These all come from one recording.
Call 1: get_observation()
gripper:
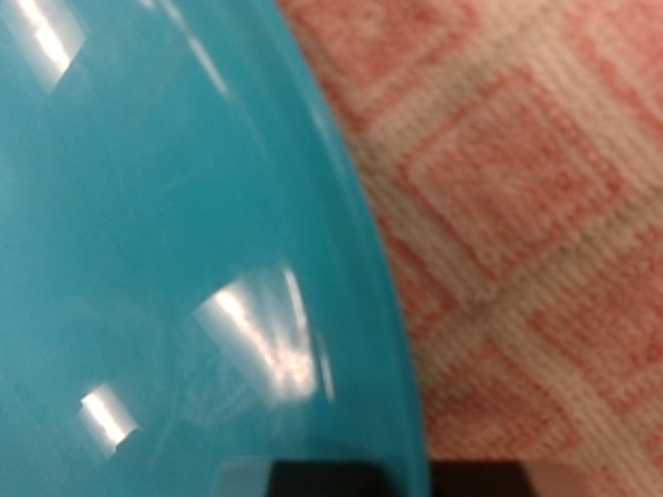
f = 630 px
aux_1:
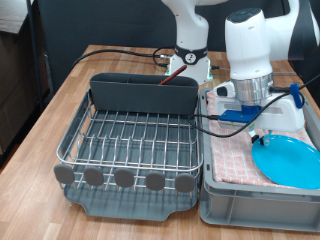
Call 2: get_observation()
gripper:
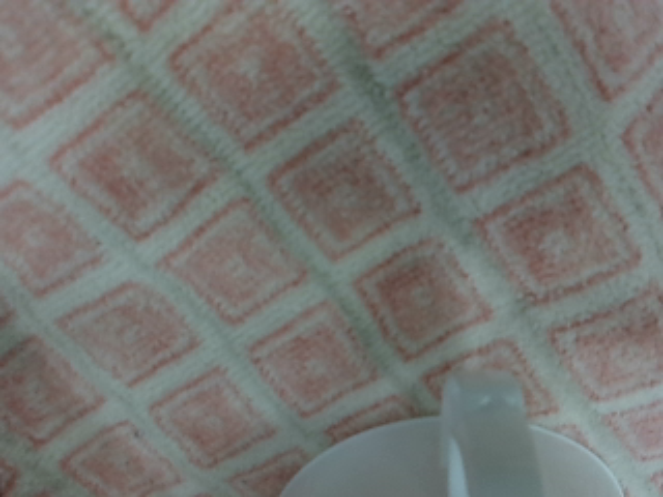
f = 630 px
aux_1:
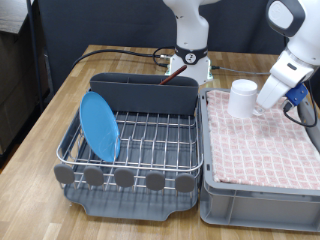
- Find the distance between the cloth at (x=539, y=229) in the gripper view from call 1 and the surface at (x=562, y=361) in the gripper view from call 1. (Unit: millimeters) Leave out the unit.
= 16
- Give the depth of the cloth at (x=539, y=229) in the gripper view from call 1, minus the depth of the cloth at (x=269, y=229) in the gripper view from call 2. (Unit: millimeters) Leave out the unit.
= -28
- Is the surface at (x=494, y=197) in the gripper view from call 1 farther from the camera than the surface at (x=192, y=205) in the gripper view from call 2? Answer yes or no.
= no
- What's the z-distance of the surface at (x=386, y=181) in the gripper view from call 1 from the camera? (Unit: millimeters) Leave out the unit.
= 74
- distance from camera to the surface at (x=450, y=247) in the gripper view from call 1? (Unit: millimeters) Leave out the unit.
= 74
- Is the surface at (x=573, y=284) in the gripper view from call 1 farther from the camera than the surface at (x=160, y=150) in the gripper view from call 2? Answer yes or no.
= no
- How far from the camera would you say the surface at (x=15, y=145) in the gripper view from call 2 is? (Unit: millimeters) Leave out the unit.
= 91
